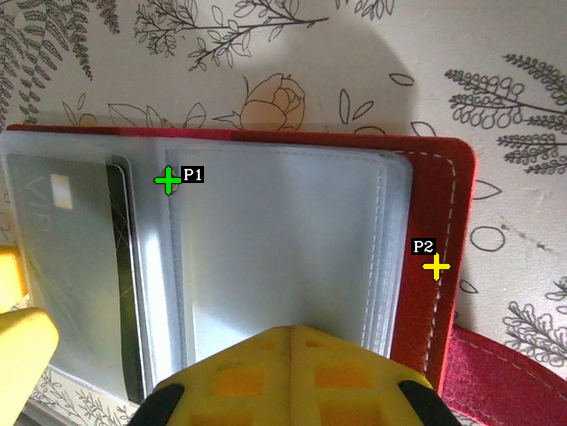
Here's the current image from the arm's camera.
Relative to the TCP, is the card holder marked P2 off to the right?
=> yes
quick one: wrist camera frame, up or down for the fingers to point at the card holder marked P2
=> up
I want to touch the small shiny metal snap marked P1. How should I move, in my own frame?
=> 3.4 cm to the left / 3.9 cm up / 2.3 cm forward
